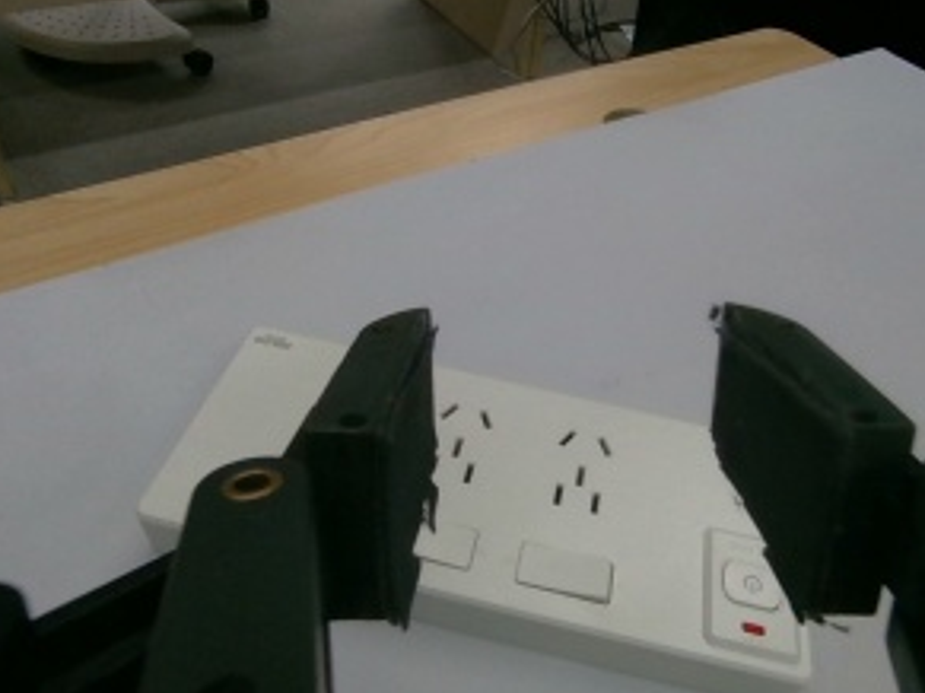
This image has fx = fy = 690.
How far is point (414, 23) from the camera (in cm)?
190.0
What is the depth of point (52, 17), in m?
1.510
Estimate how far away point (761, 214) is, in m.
0.397
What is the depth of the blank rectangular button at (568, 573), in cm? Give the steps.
Real span ≈ 2.9 cm
Opposite edges: (518, 563), (611, 582)
Span in pixels = √((611 − 518)² + (582 − 563)²) = 95 px
Depth = focal length × real span / span in pixels = 690 × 2.9 / 95 = 21.1 cm
